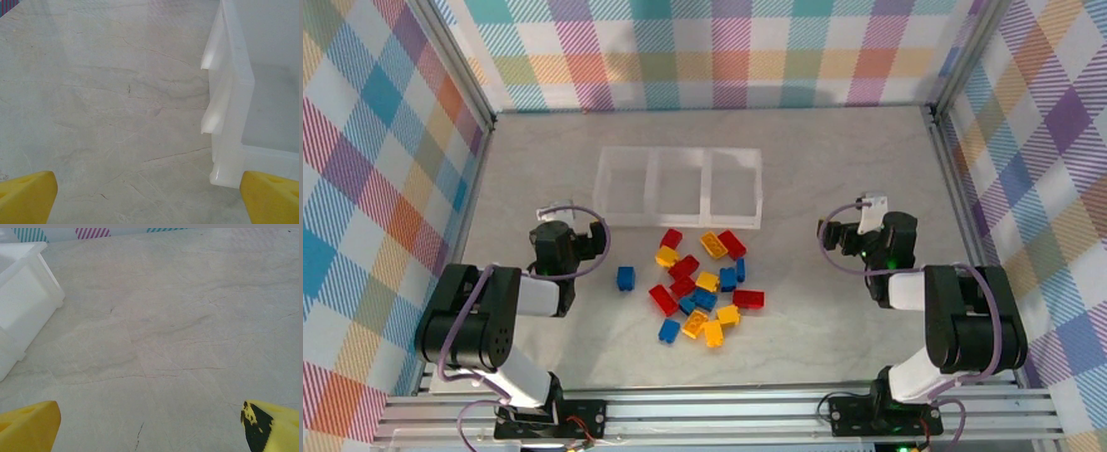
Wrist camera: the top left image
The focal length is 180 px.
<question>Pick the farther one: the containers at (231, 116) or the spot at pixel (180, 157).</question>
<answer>the spot at pixel (180, 157)</answer>
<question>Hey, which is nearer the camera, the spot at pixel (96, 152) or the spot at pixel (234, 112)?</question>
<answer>the spot at pixel (234, 112)</answer>
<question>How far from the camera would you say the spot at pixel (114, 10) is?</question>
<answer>roughly 31.1 cm</answer>
